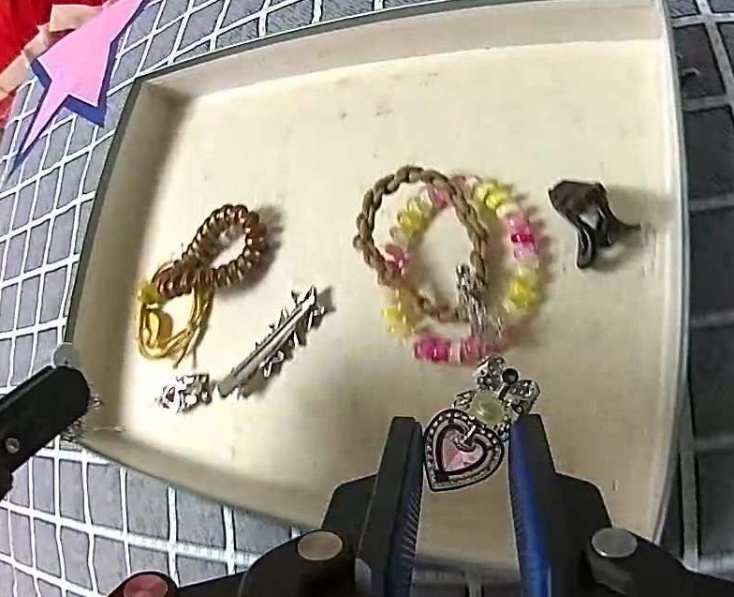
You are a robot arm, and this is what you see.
What is the depth value of the pink heart charm at (463, 452), in mm? Use a full sentence.
The distance between the lens and the pink heart charm at (463, 452) is 129 millimeters.
What's the depth to the spot at pixel (208, 274), in mm? Use a full sentence.
The estimated depth of the spot at pixel (208, 274) from the camera is 273 millimeters.
Do you think the spot at pixel (301, 310) or the spot at pixel (31, 271) is closer to the camera? Use a full sentence.
In the depth comparison of the spot at pixel (301, 310) and the spot at pixel (31, 271), the closer one is the spot at pixel (301, 310).
depth from camera for the spot at pixel (485, 245)
[mm] Use a full sentence.
The z-distance from the camera to the spot at pixel (485, 245) is 210 millimeters.
depth from camera for the spot at pixel (493, 238)
[mm] Use a full sentence.
In camera coordinates, the spot at pixel (493, 238) has a depth of 213 millimeters.
So is the spot at pixel (708, 458) further from the camera than 96 millimeters, would you say? (yes/no)
Yes.
